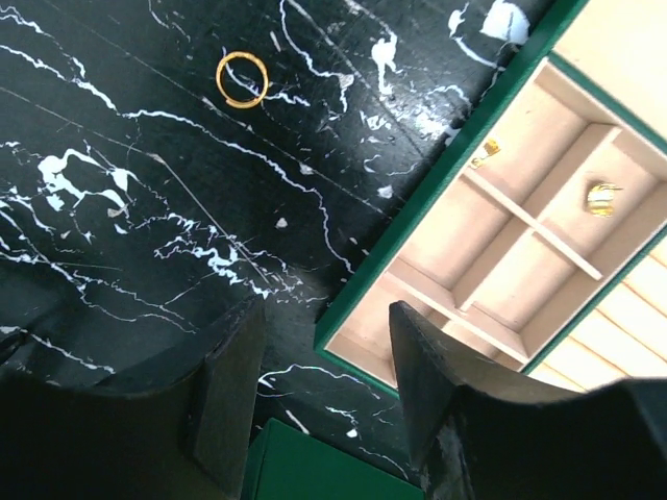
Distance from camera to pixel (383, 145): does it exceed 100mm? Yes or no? yes
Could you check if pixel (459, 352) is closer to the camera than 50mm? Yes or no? no
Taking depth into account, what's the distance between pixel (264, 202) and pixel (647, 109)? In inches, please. about 6.4in
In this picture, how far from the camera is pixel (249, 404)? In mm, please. about 117mm
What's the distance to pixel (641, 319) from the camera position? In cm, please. about 17.9cm
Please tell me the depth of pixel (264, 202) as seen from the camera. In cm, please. about 18.3cm
